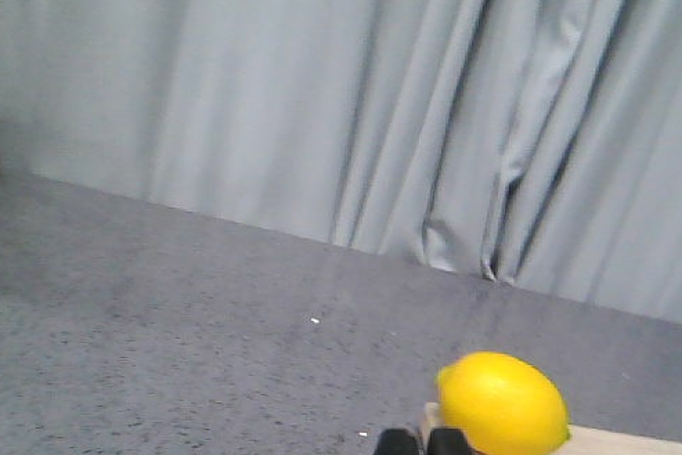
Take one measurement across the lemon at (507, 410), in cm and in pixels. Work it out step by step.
Real size ~ 8.1 cm
Endpoints: (453, 364), (553, 449)
Apparent size = sqrt((553 - 453)**2 + (449 - 364)**2) = 131 px
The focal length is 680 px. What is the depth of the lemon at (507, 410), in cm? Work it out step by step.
Distance from the camera = focal length * real size / apparent size = 680 * 8.1 / 131 = 42.0 cm
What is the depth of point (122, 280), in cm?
54.8
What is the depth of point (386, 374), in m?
0.541
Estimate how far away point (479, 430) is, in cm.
41.9
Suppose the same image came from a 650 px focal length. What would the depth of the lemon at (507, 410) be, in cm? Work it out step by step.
Distance from the camera = focal length * real size / apparent size = 650 * 8.1 / 131 = 40.2 cm
